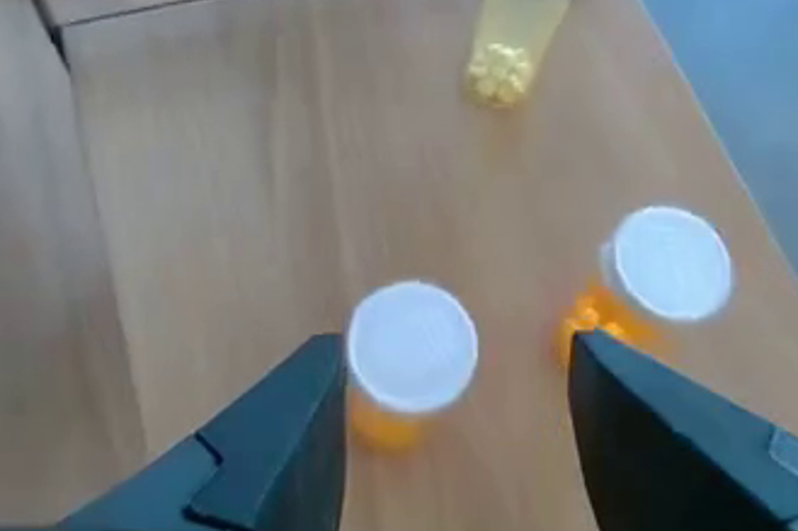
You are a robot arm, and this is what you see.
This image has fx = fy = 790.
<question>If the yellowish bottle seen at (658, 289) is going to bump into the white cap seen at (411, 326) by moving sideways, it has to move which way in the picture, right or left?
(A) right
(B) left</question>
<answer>B</answer>
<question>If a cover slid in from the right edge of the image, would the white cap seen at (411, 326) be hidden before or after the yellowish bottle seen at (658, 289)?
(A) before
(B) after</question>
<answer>B</answer>
